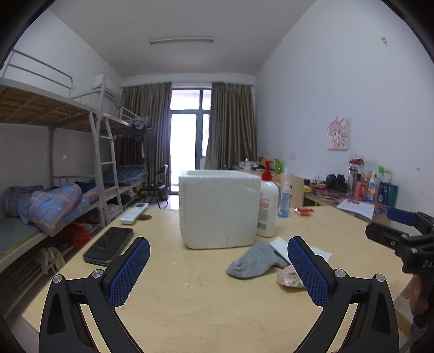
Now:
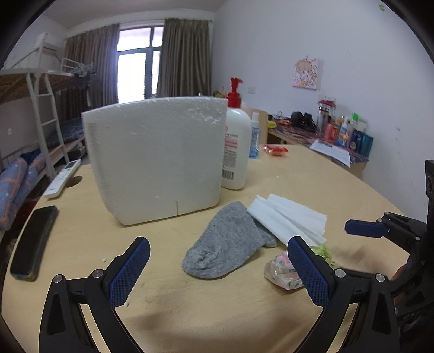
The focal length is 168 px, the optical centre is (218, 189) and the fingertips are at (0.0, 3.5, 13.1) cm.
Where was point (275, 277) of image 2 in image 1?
[281, 279]
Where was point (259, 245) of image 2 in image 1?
[274, 262]
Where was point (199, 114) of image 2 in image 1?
[244, 186]
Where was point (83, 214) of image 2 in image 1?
[156, 239]
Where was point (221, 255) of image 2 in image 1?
[250, 265]
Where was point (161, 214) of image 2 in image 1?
[216, 245]
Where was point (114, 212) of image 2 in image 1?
[186, 239]
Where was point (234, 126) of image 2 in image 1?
[266, 193]
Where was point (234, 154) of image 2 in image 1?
[266, 212]
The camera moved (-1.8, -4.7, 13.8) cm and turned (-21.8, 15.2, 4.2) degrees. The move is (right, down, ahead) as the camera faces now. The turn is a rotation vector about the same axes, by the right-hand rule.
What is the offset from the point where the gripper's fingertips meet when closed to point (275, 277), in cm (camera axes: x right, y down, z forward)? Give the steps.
Same point in image 1: (281, 279)
Lens distortion: too large to triangulate
Estimated depth ≈ 14.3 cm
Right of the camera ≈ 5.7 cm
Down from the camera ≈ 8.8 cm
Offset = (right, down, depth) - fingertips = (5.7, 8.8, 14.3) - (0.0, 3.5, 13.1) = (5.7, 5.3, 1.2) cm
Is that point where the fingertips would close? no
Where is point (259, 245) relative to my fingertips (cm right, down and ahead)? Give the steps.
Same point in image 1: (274, 262)
Lens distortion: too large to triangulate
Estimated depth ≈ 17.4 cm
Right of the camera ≈ 4.6 cm
Down from the camera ≈ 6.2 cm
Offset = (right, down, depth) - fingertips = (4.6, 6.2, 17.4) - (0.0, 3.5, 13.1) = (4.6, 2.7, 4.3) cm
Is that point where the fingertips would close? no
